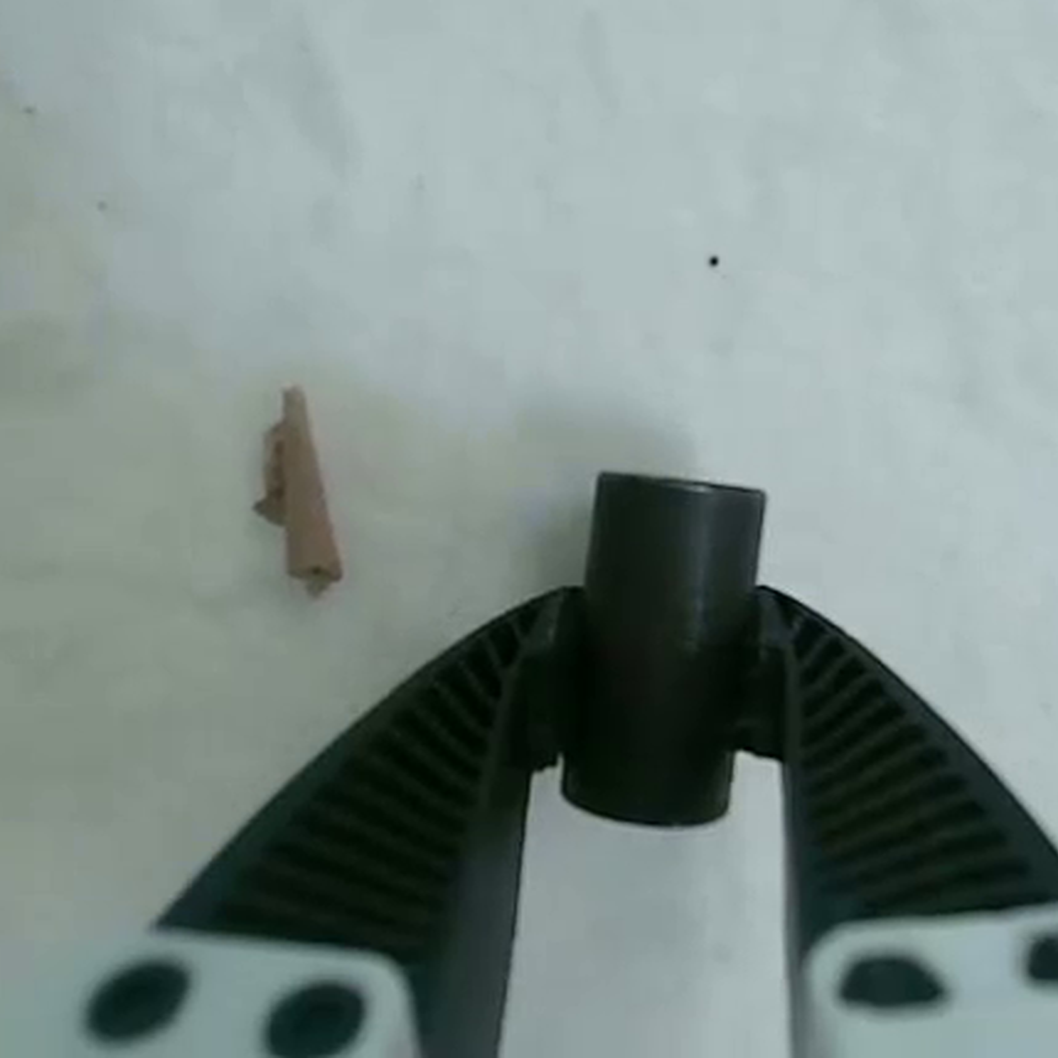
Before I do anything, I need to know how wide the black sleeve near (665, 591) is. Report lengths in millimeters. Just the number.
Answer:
18
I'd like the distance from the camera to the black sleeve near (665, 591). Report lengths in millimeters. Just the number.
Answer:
114
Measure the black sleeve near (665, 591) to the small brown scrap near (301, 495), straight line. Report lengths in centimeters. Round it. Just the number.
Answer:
4
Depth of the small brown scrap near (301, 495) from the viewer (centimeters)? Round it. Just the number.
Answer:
12
